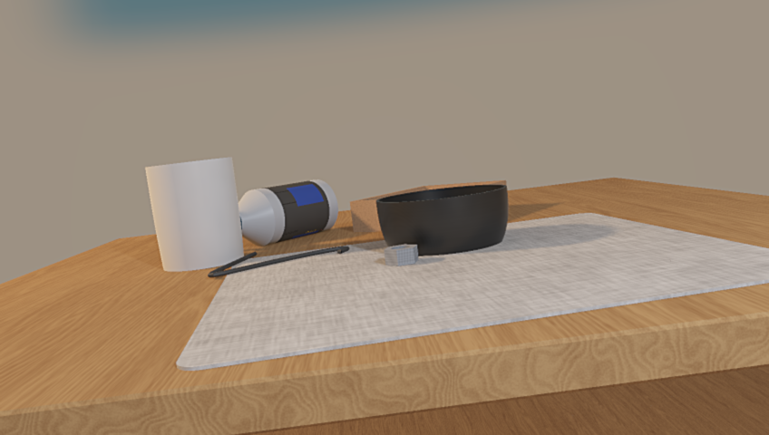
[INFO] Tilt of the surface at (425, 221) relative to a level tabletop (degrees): 86
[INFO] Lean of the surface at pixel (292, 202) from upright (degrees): 23
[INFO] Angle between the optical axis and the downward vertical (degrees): 84
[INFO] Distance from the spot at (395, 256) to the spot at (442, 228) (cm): 5.0
